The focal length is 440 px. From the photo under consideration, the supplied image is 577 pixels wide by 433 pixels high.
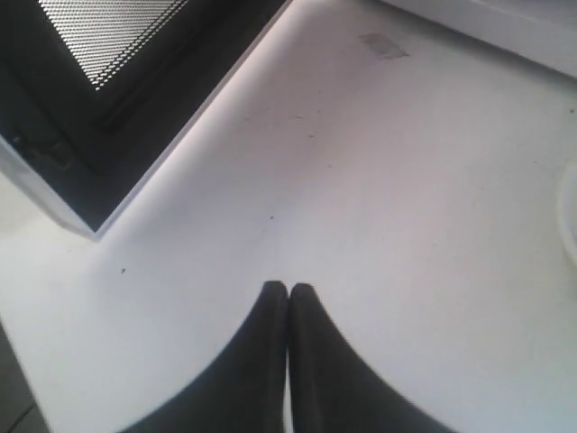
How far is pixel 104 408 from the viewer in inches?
9.84

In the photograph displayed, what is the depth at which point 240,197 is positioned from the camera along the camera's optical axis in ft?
1.072

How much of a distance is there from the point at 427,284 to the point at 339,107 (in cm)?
16.8

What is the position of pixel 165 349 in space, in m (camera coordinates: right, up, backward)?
(-0.072, -0.090, -0.265)

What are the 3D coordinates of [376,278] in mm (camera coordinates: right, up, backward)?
(54, -49, -271)

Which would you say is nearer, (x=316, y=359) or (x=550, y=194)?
(x=316, y=359)

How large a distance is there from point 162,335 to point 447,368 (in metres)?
0.163

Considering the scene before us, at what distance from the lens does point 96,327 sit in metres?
0.282

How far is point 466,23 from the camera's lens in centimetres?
35.2

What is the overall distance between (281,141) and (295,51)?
0.115 meters

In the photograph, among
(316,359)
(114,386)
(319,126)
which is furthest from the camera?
(319,126)

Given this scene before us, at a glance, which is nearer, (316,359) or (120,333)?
(316,359)

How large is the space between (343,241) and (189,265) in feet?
0.340

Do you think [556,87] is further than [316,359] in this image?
Yes

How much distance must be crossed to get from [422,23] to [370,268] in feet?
0.859

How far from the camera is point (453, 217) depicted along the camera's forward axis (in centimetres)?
28.8

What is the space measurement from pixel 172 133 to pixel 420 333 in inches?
9.40

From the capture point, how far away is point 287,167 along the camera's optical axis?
33.7 centimetres

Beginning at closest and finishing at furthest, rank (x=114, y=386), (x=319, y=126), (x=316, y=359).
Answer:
(x=316, y=359), (x=114, y=386), (x=319, y=126)

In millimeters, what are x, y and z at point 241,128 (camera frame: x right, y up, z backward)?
(-39, 58, -371)

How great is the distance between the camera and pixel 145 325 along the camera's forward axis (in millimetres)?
277

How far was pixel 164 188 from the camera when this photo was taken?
343 millimetres

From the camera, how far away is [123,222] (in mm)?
331
